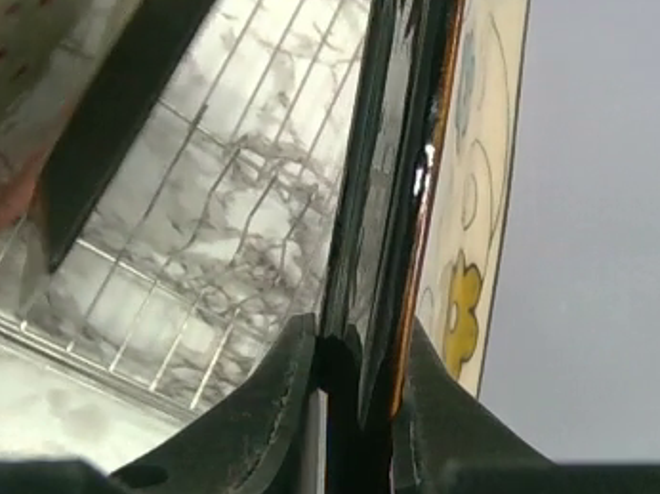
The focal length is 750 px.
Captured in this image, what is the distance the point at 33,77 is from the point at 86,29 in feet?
0.161

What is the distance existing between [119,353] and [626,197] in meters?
0.343

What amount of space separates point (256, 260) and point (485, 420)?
1.592ft

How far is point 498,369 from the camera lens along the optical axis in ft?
1.578

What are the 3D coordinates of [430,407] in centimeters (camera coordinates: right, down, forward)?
(1.3, 2.0, 9.5)

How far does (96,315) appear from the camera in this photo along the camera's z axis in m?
0.500

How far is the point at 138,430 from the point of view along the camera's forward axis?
0.512 metres

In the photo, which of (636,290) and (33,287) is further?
(33,287)

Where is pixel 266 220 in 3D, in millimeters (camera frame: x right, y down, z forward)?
(-48, -20, 577)

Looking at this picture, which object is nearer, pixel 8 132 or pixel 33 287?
pixel 8 132

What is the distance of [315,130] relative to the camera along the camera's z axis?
1.998 ft

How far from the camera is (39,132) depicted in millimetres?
434

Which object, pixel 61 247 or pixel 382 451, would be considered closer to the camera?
pixel 382 451

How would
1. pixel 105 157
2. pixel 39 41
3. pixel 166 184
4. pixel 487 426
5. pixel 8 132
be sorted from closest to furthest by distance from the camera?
pixel 487 426, pixel 105 157, pixel 39 41, pixel 8 132, pixel 166 184

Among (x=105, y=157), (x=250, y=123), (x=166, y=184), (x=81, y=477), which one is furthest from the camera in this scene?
(x=250, y=123)

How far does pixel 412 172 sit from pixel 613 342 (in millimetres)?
357

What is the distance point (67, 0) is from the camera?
388 mm

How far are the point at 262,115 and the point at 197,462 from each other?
0.518 meters

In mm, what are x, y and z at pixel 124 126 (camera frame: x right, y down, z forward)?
(-75, -45, 282)

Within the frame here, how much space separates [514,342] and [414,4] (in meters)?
0.403

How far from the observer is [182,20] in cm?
29.6

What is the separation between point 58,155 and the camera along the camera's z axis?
30.0 centimetres

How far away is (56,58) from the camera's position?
41.6 cm
